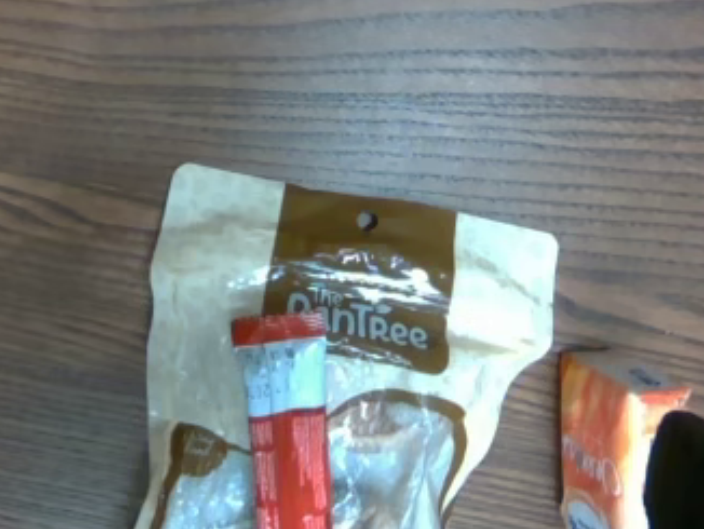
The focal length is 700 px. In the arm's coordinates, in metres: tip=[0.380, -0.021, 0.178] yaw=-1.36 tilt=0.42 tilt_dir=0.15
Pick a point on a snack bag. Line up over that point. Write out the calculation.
Snack bag: pixel (426, 279)
Going straight down, the gripper lands at: (254, 278)
Error right in the picture ≈ 0.065 m
Error up in the picture ≈ -0.001 m
Picture right, in the arm's axes = (cos(yaw), sin(yaw)) = (cos(-1.36), sin(-1.36)) = (0.209, -0.978)
Picture up, in the arm's axes = (-sin(yaw), cos(yaw)) = (0.978, 0.209)
Move = error right × picture right + error up × picture up = 0.065 × (0.209, -0.978) + (-0.001) × (0.978, 0.209) = (0.013, -0.064) m
Goal = tip + move = (0.380, -0.021) + (0.013, -0.064) = (0.393, -0.085) m
Distance to move = √(0.013² + (-0.064)²) = 0.065 m
Lined up before moving (within 0.02 m)? 0.065 ≥ 0.02, so no
